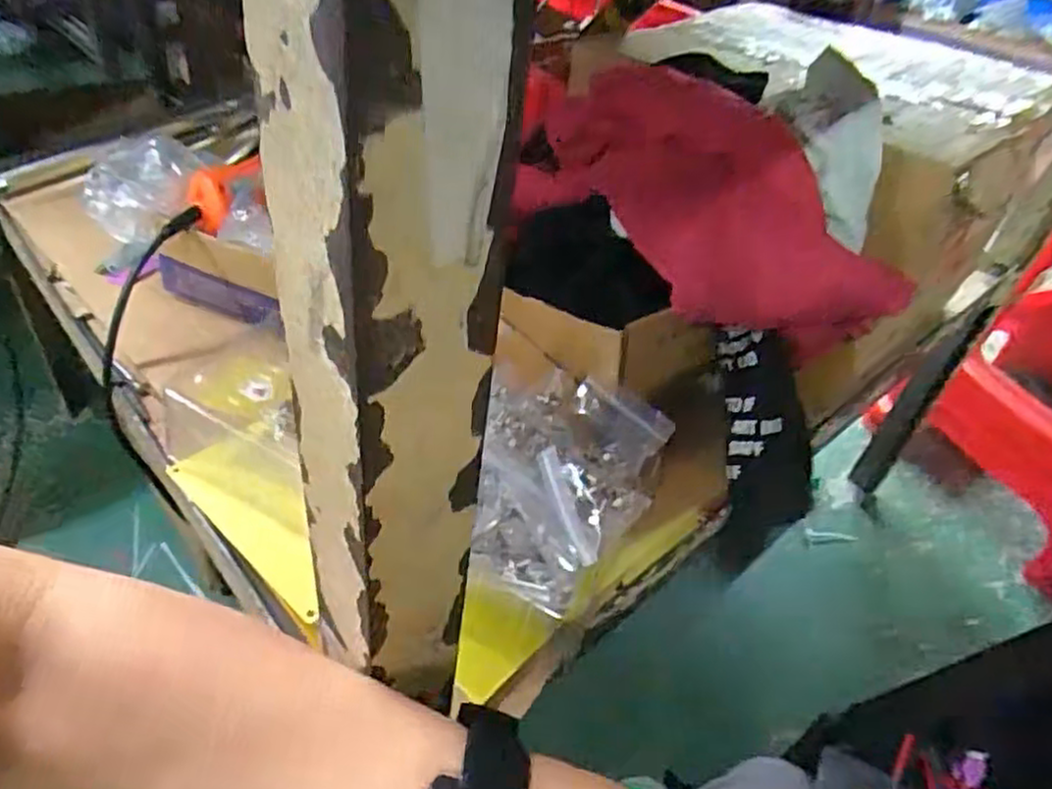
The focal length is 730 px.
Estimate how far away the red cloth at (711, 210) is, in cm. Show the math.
Opposite edges: (550, 103), (894, 315)
Real span: about 26.5 cm
Span in the image = sqrt((894 - 550)^2 + (315 - 103)^2) = 404 px
Depth = focal length * real span / span in the image = 730 * 26.5 / 404 = 47.9 cm
